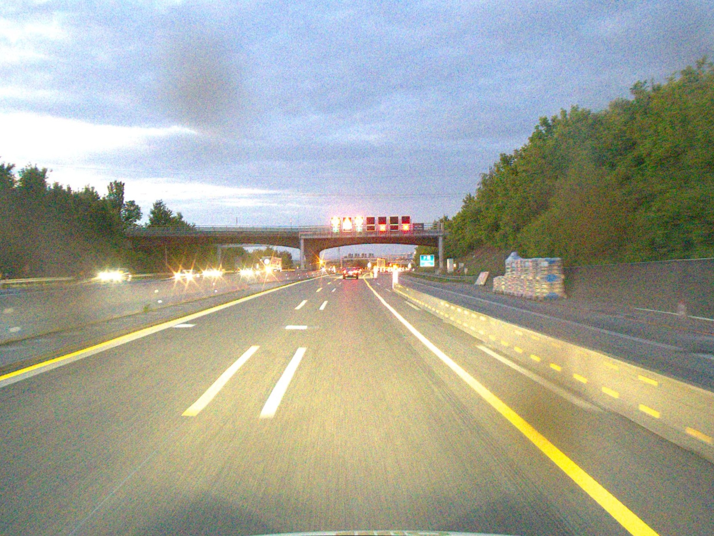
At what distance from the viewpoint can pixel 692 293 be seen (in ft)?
69.4

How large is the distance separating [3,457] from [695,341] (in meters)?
13.5

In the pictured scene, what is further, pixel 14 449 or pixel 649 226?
pixel 649 226

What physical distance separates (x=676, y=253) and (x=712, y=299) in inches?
165

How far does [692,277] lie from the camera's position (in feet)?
70.2

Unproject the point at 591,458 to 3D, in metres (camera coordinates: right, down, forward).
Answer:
(1.90, 1.46, 5.85)

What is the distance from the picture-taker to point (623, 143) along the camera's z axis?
4996cm

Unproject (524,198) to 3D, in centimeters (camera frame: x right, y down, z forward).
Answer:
(1193, -470, 5139)

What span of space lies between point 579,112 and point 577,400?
65.2 m

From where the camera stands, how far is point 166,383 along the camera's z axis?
9.45 metres

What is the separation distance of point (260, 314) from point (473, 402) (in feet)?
50.8

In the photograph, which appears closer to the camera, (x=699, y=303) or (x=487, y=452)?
(x=487, y=452)

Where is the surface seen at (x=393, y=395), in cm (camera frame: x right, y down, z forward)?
(44, 145, 866)

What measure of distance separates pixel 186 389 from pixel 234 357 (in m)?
3.12

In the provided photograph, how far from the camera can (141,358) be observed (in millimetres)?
11951

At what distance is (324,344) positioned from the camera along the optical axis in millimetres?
14419

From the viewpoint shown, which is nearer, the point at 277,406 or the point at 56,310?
the point at 277,406

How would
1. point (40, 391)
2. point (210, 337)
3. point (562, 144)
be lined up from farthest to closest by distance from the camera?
point (562, 144) > point (210, 337) > point (40, 391)

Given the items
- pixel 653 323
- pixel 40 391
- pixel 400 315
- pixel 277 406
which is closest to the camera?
pixel 277 406

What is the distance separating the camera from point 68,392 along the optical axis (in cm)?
865

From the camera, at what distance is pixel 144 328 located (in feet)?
56.2

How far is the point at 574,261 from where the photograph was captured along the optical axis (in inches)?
1542

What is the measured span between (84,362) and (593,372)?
7.54 m
